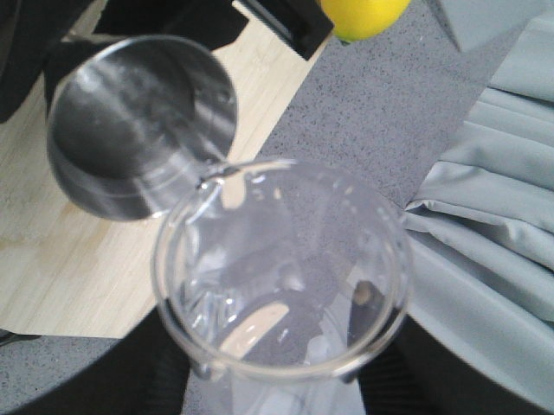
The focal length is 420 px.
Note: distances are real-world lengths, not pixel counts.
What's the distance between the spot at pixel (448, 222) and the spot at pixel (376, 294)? around 49.9 centimeters
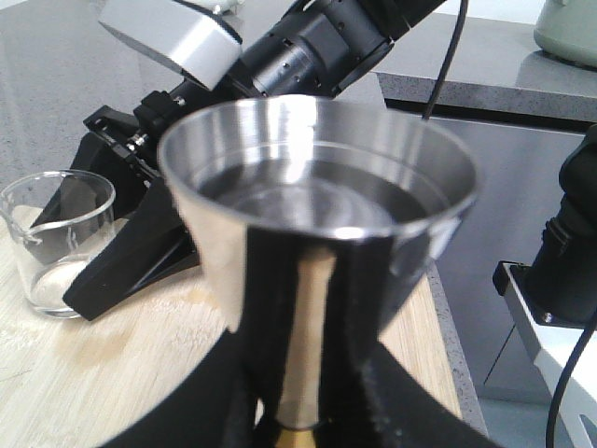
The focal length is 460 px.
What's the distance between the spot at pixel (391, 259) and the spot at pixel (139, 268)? around 19.9 centimeters
